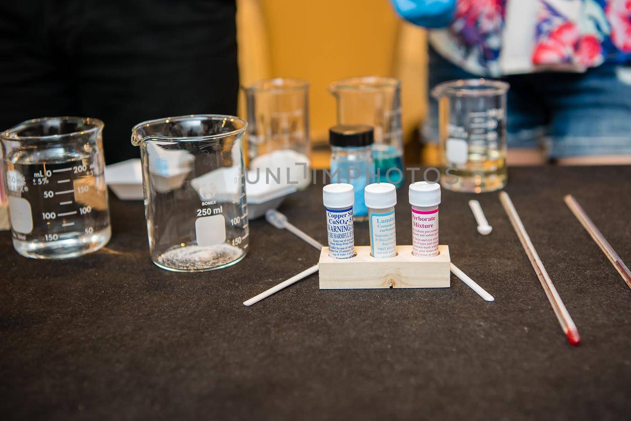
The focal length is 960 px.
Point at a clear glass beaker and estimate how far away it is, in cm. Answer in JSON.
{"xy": [194, 190], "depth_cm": 60.7}
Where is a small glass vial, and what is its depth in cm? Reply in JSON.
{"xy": [352, 162], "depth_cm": 68.8}
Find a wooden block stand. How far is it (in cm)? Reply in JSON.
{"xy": [386, 269], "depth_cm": 56.6}
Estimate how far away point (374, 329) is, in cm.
52.1
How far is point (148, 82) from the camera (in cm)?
82.8
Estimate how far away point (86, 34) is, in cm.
80.2
